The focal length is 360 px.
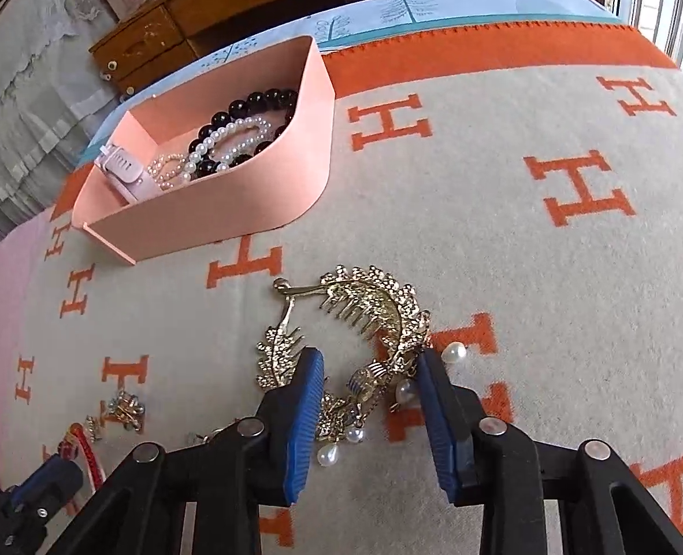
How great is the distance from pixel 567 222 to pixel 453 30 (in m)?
0.205

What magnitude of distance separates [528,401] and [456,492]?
63 millimetres

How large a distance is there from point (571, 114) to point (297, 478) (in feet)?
0.717

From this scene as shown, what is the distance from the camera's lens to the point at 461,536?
9.5cm

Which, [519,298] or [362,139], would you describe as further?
[362,139]

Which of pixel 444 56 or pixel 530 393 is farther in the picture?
pixel 444 56

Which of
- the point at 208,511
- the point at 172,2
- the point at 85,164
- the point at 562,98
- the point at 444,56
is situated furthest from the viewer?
the point at 172,2

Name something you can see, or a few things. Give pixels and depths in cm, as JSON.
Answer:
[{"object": "gold hair comb", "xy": [393, 305], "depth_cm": 14.2}, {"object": "pink tray", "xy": [214, 218], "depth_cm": 17.4}]

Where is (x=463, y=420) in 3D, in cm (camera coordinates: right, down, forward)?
(2.9, 3.5, 7.8)

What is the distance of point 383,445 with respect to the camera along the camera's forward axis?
4.70 inches

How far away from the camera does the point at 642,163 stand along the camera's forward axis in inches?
5.14

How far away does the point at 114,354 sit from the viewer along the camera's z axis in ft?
0.605

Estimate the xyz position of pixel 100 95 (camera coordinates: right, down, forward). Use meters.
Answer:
(-0.901, -0.659, 0.951)

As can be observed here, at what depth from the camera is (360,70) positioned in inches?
9.16

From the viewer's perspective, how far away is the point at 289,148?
0.493 feet

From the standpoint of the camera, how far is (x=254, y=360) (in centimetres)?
15.2

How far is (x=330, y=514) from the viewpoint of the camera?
0.368ft

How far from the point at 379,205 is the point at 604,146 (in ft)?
0.427
